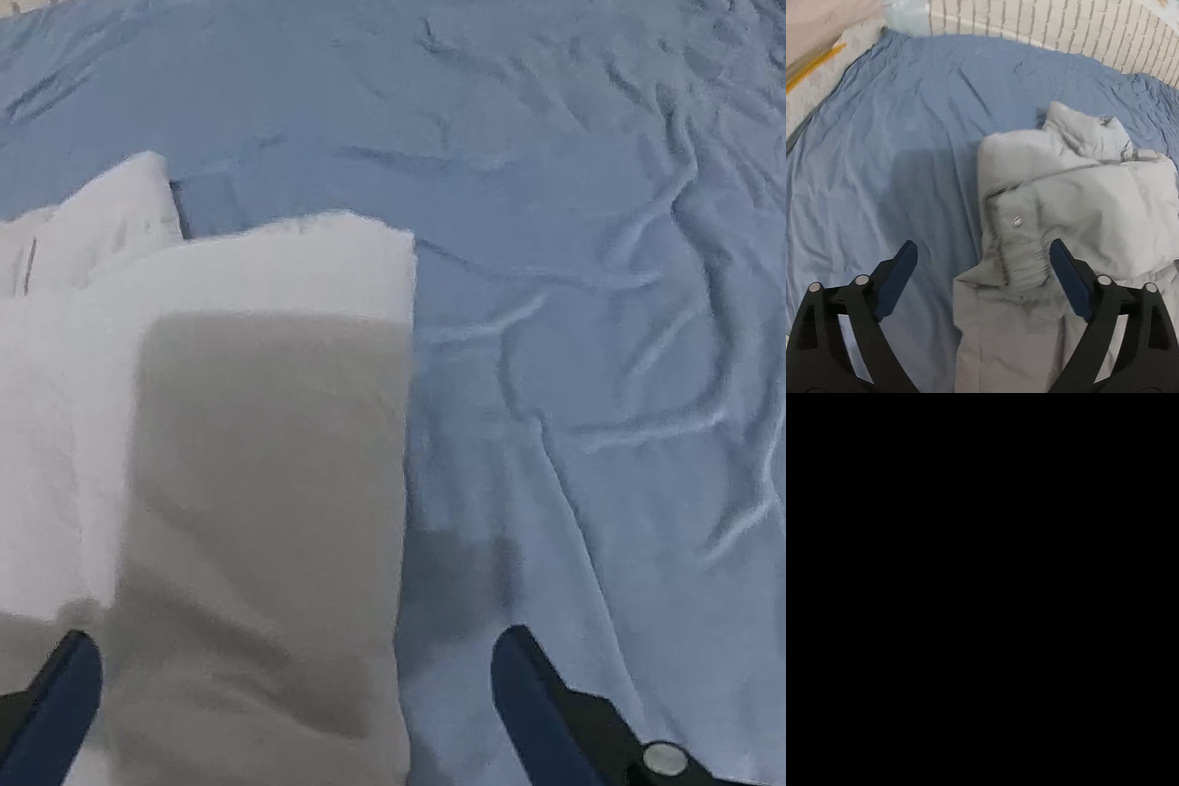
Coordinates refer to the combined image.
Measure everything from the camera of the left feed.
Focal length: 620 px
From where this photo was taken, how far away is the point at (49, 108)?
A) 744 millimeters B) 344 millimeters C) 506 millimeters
C) 506 millimeters
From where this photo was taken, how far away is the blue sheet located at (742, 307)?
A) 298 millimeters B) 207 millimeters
A) 298 millimeters
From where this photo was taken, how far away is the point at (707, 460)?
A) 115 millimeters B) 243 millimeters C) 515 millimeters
B) 243 millimeters
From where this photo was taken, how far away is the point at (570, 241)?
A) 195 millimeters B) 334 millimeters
B) 334 millimeters
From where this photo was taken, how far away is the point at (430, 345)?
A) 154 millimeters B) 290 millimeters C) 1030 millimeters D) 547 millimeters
B) 290 millimeters
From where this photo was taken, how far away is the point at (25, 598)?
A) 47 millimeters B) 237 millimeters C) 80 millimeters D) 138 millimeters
D) 138 millimeters
